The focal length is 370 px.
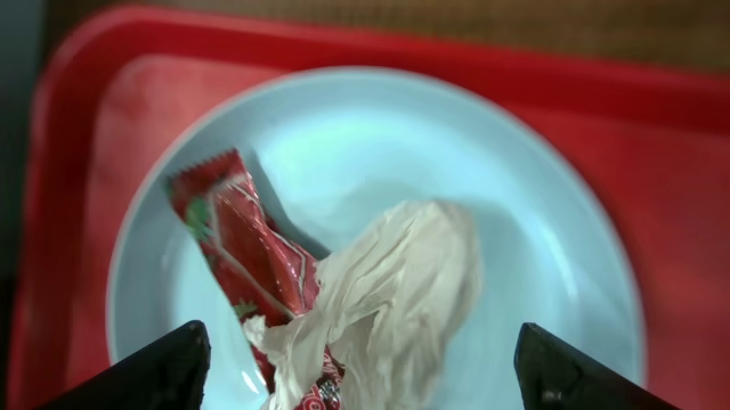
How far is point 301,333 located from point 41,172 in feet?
0.424

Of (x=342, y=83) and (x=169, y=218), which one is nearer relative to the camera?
(x=342, y=83)

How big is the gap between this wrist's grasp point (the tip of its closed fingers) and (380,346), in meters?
0.040

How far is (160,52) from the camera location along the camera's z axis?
154mm

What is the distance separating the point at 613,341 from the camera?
0.367 feet

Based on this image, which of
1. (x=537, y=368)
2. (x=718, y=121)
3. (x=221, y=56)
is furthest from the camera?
(x=221, y=56)

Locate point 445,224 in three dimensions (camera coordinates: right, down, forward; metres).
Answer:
(0.030, 0.007, 0.130)

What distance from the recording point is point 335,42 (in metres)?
0.132

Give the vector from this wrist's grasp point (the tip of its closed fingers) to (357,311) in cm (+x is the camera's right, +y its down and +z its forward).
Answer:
(-0.1, 0.3, 3.7)

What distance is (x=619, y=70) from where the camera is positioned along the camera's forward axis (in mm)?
116

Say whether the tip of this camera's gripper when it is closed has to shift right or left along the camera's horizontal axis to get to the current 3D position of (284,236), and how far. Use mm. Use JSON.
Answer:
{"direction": "left", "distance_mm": 29}

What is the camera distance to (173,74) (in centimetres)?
15.6

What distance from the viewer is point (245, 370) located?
0.153 m

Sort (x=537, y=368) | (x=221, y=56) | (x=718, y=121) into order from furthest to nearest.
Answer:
(x=221, y=56)
(x=718, y=121)
(x=537, y=368)

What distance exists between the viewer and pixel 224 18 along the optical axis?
0.459 feet

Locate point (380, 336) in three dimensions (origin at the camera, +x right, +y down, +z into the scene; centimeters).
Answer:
(0.7, 4.7, 13.1)

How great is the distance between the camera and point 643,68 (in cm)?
11.6

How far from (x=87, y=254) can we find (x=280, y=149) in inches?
4.32

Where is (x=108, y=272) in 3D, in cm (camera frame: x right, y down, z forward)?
(-11.5, 3.1, 16.7)

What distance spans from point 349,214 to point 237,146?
1.90 inches

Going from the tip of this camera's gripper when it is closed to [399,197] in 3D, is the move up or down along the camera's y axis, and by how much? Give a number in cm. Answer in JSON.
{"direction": "up", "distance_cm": 3.7}

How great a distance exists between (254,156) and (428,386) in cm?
10.5

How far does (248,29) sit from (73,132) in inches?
3.61

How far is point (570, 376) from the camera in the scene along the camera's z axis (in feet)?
0.230

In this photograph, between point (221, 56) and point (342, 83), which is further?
point (221, 56)

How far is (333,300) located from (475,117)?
0.077m

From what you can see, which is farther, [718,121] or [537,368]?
[718,121]
